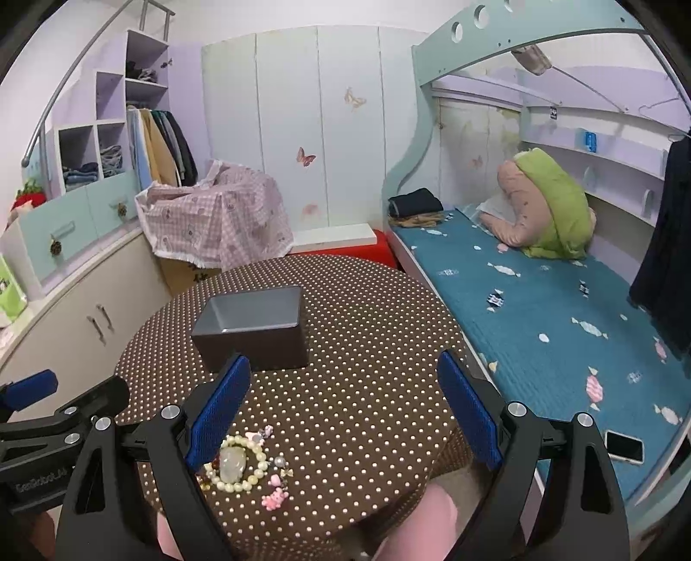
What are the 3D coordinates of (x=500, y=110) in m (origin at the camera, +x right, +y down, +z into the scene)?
(1.175, -1.303, 1.373)

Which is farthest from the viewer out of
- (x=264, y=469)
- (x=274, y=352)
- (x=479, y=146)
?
(x=479, y=146)

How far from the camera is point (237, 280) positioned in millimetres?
551

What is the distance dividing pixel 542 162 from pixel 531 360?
3.787 ft

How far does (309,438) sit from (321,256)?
43.5 cm

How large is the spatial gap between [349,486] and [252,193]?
1.321 m

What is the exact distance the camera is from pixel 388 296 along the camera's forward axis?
44.7 cm

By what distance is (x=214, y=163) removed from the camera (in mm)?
1383

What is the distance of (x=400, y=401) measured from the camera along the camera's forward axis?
10.60 inches

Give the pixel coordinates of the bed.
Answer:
(540, 302)

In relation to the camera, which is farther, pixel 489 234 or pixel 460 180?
pixel 460 180

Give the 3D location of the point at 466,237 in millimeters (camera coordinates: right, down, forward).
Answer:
(712, -287, 1381)

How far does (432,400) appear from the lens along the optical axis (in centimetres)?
26.3

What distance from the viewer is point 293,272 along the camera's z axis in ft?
1.827

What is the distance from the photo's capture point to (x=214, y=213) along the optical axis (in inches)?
37.73

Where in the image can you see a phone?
(624,446)

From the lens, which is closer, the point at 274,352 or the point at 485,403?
the point at 485,403

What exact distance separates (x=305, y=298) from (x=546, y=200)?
1.329 metres

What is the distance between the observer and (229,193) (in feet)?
3.305
